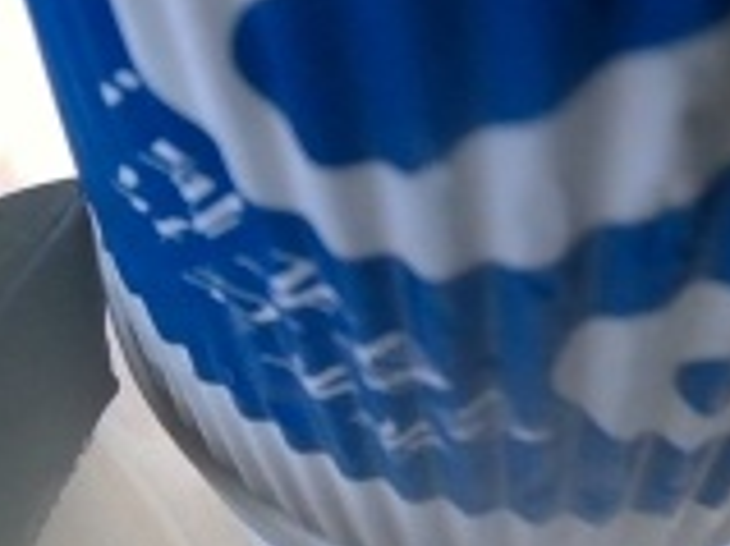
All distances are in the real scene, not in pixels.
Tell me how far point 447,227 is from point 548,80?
10mm

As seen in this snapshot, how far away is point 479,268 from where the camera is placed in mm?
51

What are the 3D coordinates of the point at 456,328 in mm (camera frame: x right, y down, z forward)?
(5, 3, 54)

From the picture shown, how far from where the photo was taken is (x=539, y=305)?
2.04 inches

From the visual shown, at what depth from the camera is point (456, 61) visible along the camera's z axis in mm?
42

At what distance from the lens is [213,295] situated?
0.197 feet

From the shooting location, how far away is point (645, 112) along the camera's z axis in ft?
0.139

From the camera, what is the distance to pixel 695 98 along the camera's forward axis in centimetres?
4.1

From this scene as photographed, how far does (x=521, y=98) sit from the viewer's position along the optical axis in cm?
4.3

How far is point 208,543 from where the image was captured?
0.348 meters

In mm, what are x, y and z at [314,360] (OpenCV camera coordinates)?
(-3, 5, 60)

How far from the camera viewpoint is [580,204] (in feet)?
0.152

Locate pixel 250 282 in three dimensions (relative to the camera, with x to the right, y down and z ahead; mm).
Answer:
(-6, 0, 58)
